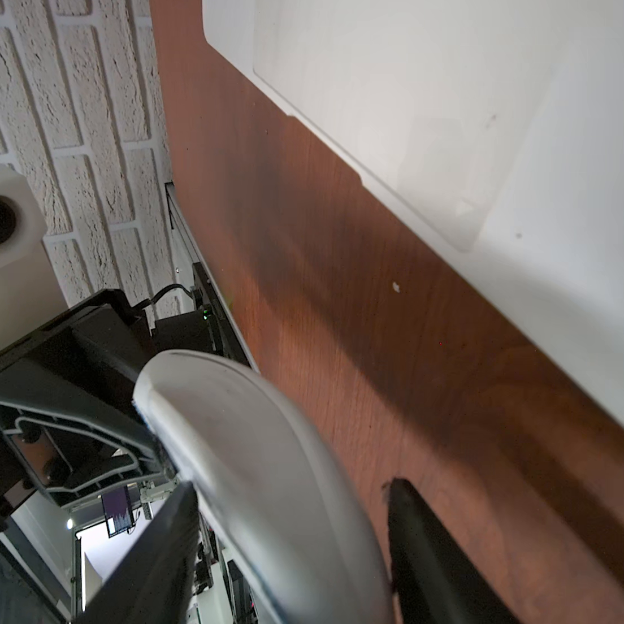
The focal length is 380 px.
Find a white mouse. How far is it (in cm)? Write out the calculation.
Pixel: (259, 470)
Edges: (213, 527), (336, 459)
Size in pixels = √((336 − 213)² + (527 − 459)²) = 141 px
Actual size ≈ 3.1 cm
Depth = focal length × actual size / size in pixels = 380 × 3.1 / 141 = 8.4 cm
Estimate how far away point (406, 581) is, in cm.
8.1
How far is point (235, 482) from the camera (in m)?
0.086
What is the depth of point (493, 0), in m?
0.065
